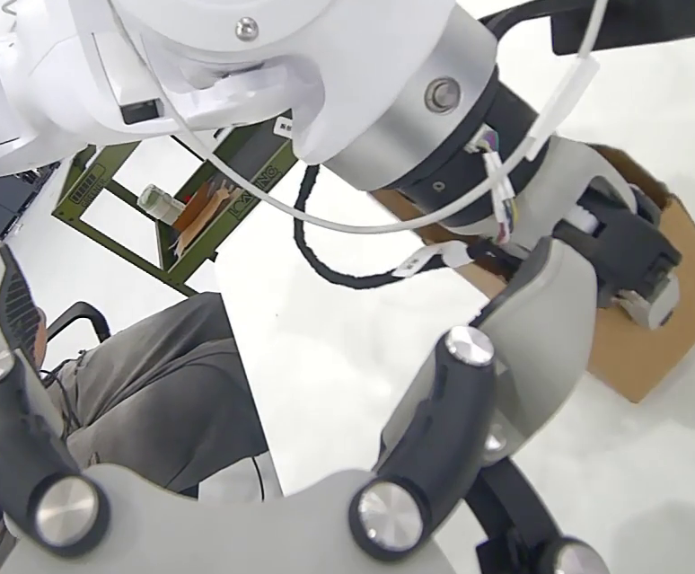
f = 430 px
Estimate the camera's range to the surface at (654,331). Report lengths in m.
I'd estimate 0.247m.
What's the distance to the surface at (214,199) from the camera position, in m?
Approximately 1.025m.
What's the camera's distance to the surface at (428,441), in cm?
Depth: 7.5cm.
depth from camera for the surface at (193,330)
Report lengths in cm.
It's roughly 74.2cm from the lens.
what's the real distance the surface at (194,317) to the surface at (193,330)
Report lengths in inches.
Best guess: 0.9in.
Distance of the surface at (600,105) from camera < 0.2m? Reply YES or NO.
NO
